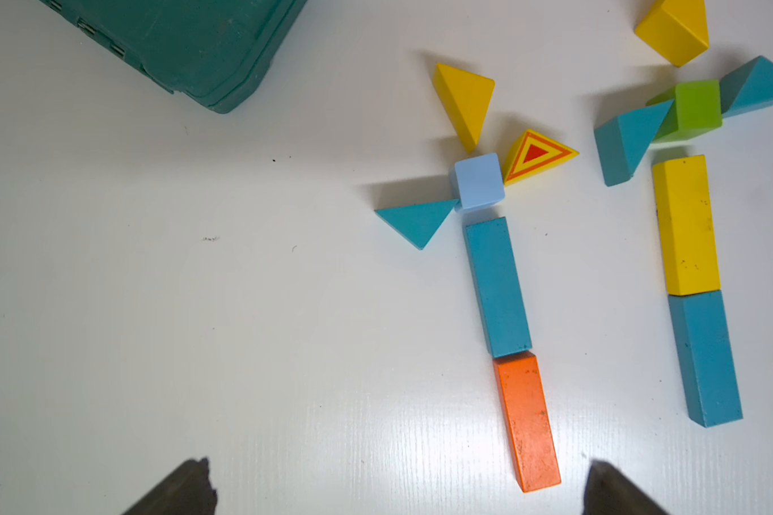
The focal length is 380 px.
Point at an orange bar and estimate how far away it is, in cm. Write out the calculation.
Position in the image: (518, 370)
Endpoints: (514, 355), (542, 488)
Span in the image = sqrt((542 - 514)^2 + (488 - 355)^2) = 136 px
Physical span ≈ 9.2 cm
Distance = focal length * physical span / span in the image = 380 * 9.2 / 136 = 25.7 cm
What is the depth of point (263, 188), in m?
0.28
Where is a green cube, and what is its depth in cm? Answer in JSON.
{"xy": [695, 117], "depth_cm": 25.2}
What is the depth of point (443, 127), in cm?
28.1
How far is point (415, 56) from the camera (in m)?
0.28
